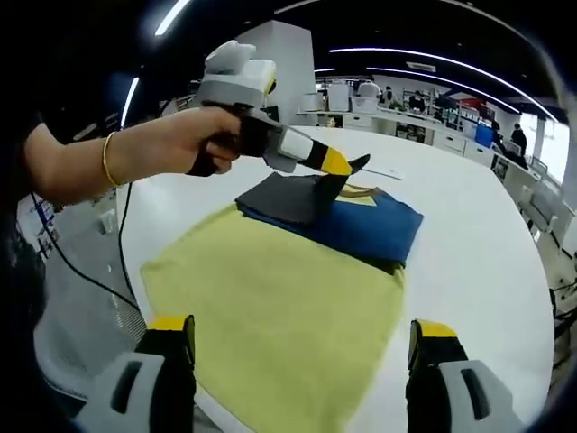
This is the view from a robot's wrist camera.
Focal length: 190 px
Question: How far does the yellow template located at <279, 316> lie from the point of view of this shot?
Answer: 19.4 centimetres

Question: Depth reading at pixel <425, 202>?
Answer: 34.4 centimetres

Question: Q: distance between the yellow template located at <279, 316> and the garment located at <338, 216>?
Answer: 19.1 centimetres

Question: What distance is the garment located at <338, 216> from the camera at?
Answer: 31.7 centimetres

Question: In this image, which is closer: pixel <457, 269> or pixel <400, 98>?
Answer: pixel <457, 269>

Question: I'm wondering how far pixel <400, 98> is from pixel <428, 351>.
Answer: 683.4 centimetres

Question: Quick one: depth of pixel <402, 260>?
Answer: 21.8 centimetres

